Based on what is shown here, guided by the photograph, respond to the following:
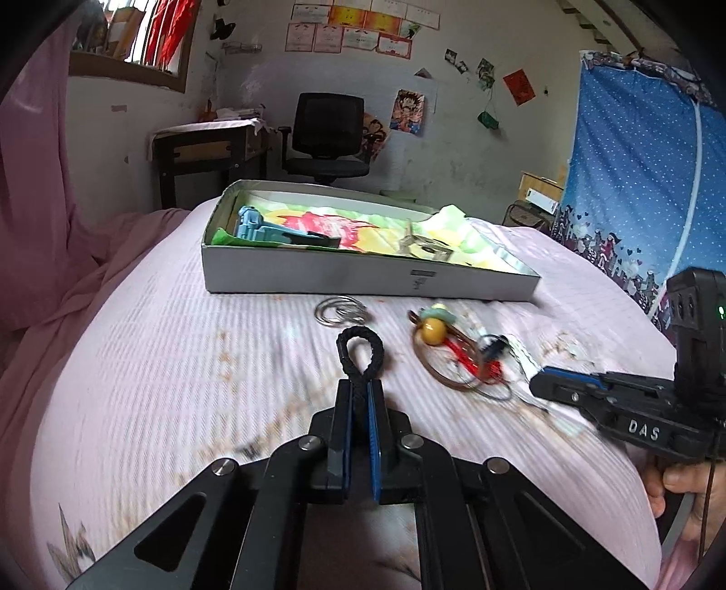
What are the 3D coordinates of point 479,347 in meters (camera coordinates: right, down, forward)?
(0.084, 0.022, 0.182)

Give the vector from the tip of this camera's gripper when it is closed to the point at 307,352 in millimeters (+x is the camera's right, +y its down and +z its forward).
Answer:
(-26, -16, 13)

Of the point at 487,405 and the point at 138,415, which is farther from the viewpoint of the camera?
the point at 487,405

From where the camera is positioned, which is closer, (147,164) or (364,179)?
(147,164)

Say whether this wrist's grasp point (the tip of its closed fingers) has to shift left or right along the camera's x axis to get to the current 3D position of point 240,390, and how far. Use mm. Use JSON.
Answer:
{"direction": "left", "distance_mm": 53}

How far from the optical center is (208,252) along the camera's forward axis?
15.8 centimetres

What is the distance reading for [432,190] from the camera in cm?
219.8

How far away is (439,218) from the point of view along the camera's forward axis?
450 millimetres

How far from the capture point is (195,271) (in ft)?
0.65

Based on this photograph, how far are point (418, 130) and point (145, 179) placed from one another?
197.3cm

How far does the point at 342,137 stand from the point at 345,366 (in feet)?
6.20

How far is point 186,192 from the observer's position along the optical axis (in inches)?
40.02

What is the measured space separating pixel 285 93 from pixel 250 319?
2107 mm

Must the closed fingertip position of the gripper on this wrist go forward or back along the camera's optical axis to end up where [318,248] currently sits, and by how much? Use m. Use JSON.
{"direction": "forward", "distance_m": 0.048}

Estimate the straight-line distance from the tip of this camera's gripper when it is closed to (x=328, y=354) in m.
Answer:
0.03

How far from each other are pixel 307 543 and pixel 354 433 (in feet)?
0.15

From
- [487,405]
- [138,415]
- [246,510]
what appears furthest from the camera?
[487,405]

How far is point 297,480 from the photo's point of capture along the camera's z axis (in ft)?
0.21

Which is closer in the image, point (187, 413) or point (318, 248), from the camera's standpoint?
point (187, 413)

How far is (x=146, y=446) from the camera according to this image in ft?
0.27

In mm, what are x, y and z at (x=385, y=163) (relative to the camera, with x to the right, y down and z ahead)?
(214, -1222, 1988)

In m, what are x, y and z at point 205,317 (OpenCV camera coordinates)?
(-0.094, 0.001, 0.154)

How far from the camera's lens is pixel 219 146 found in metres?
0.77

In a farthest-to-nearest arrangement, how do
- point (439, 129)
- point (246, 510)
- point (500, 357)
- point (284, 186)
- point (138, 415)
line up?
point (439, 129) → point (284, 186) → point (500, 357) → point (138, 415) → point (246, 510)

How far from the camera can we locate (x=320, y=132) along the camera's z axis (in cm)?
153.8

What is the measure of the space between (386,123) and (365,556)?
2.34 m

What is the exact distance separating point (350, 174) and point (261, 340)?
1539 millimetres
